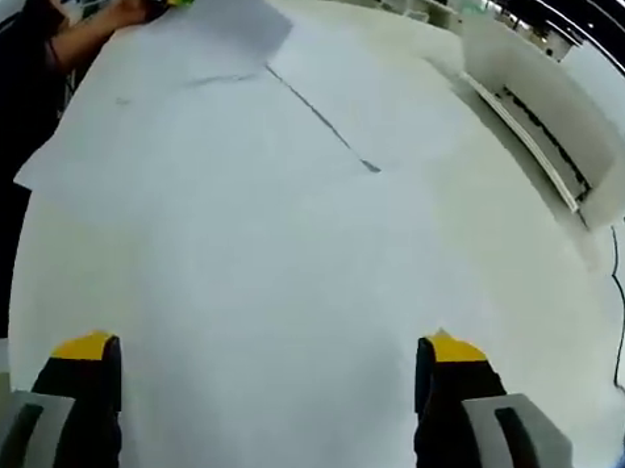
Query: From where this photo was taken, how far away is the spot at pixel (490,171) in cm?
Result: 25 centimeters
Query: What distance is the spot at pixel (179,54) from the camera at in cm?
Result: 27 centimeters
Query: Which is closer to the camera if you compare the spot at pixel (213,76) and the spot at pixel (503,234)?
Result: the spot at pixel (503,234)
